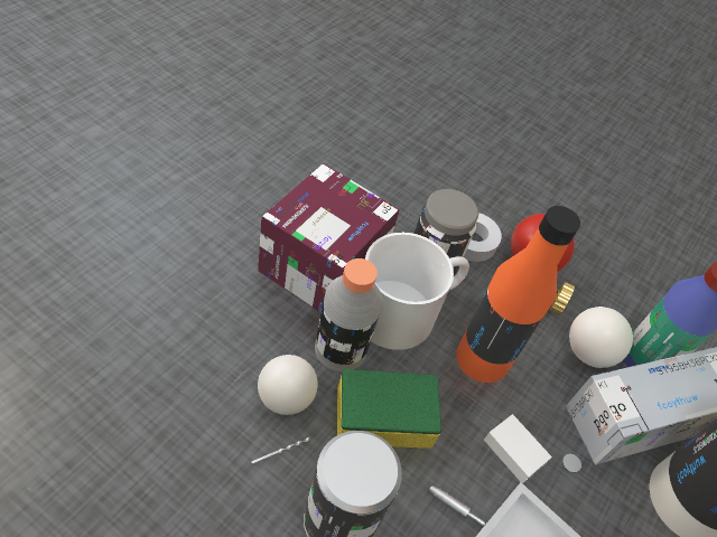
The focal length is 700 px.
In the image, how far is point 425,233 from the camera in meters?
0.759

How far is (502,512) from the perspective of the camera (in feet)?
2.113

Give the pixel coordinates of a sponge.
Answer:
(390, 406)

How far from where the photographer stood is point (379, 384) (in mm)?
676

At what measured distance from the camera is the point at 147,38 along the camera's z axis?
1000 mm

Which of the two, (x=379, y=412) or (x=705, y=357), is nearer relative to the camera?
(x=379, y=412)

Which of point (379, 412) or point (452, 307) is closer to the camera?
point (379, 412)

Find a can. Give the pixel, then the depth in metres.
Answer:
(352, 486), 0.526 metres

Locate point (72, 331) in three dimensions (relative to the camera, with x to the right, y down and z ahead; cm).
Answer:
(-28.2, 6.3, 70.6)

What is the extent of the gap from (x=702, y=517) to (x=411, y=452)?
27.3cm

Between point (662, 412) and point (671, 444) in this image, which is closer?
point (662, 412)

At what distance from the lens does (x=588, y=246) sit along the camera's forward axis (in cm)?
88.6

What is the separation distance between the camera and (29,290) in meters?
0.727

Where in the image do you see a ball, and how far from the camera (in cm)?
(601,337), 72.7 cm

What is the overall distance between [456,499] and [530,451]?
0.296ft

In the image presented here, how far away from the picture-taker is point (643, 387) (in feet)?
2.246

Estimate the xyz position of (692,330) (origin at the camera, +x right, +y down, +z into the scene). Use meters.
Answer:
(0.337, 0.063, 0.693)

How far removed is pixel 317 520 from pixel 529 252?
0.941ft

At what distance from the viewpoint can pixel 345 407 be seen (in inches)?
25.81

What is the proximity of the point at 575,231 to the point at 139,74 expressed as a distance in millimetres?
648
